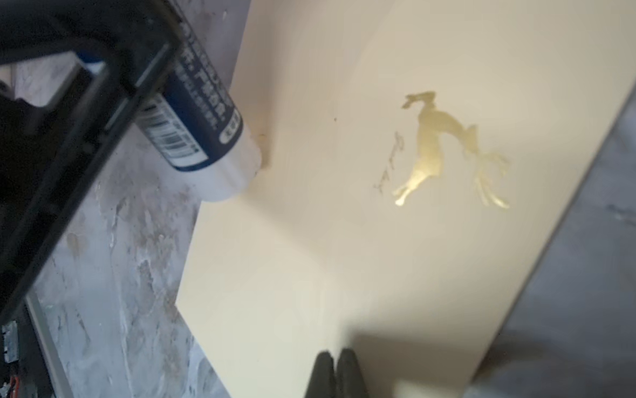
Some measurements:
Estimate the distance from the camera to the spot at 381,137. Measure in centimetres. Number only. 8.9
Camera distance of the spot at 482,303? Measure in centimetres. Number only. 7.6
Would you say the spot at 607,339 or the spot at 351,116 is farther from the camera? spot at 351,116
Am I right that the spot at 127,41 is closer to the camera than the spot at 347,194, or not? Yes
